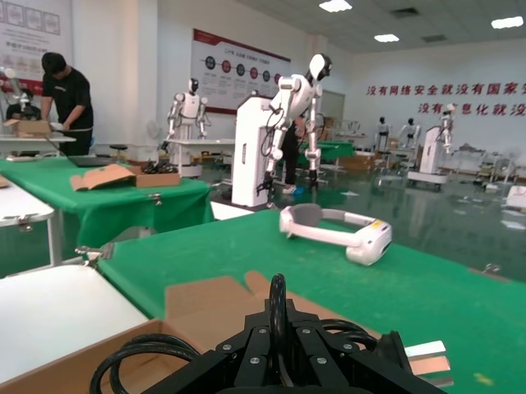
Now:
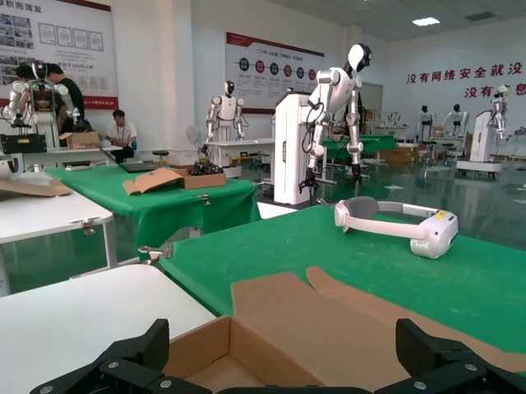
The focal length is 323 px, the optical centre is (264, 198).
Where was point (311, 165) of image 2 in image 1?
[270, 168]
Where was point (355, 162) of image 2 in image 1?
[312, 167]
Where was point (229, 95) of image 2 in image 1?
[193, 93]
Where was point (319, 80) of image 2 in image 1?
[281, 86]
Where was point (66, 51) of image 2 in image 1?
[17, 31]
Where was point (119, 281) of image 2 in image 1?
[51, 283]
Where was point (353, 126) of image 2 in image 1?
[312, 133]
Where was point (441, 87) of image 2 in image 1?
[398, 101]
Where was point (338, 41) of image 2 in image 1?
[304, 48]
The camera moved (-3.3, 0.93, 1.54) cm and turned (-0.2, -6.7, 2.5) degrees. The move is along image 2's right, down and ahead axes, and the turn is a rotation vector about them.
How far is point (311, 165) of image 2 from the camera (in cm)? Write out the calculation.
Same point in image 1: (270, 168)
Lens distortion: small
With the camera's turn undone = (270, 168) rotated by (0.2, 6.7, -2.5) degrees = (307, 166)
Parallax in x = 307 - 311 = -4 px, too small to triangulate
Depth by eye ~ 225.1 cm
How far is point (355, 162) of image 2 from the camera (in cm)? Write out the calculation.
Same point in image 1: (312, 167)
Lens distortion: small
With the camera's turn undone = (312, 167) rotated by (0.2, 6.7, -2.5) degrees = (350, 162)
Parallax in x = 350 - 355 = -5 px, too small to triangulate
Depth by eye ~ 250.9 cm
